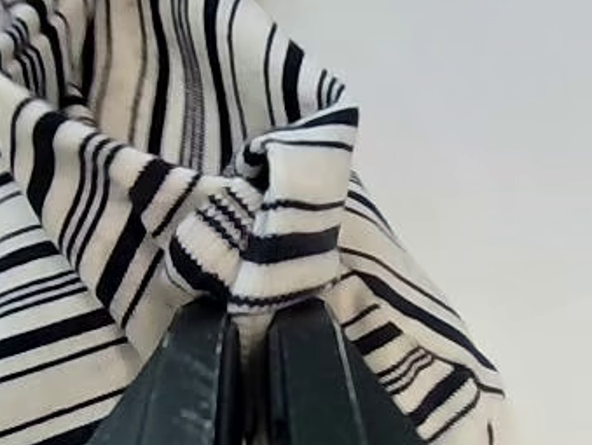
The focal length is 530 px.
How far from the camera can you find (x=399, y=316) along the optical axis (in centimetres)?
11.5

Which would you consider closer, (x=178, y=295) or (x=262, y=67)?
(x=178, y=295)

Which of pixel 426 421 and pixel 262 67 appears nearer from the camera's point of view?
pixel 426 421

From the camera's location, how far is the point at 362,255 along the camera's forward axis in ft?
0.391

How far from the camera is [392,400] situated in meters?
0.066

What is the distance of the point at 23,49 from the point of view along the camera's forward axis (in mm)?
145

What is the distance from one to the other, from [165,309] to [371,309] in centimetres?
4.3

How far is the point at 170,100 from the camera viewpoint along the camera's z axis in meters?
0.153

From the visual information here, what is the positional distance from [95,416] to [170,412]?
0.050 m

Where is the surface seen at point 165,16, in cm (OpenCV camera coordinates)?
(-3.9, -6.1, 16.2)

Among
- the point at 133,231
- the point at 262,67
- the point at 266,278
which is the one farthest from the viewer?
the point at 262,67

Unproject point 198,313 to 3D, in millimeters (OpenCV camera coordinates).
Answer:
(-15, 14, 78)

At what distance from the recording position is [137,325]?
0.105 m

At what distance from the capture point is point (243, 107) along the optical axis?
144 millimetres

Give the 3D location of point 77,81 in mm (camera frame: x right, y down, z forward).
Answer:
(-64, -41, 155)

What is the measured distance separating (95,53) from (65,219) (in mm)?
69

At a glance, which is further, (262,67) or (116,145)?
(262,67)

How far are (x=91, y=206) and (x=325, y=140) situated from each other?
0.171 feet

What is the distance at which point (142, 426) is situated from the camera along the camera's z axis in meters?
0.061

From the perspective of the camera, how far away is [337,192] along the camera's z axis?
0.094m

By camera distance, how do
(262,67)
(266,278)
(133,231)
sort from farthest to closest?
1. (262,67)
2. (133,231)
3. (266,278)

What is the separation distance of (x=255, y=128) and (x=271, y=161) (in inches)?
2.11
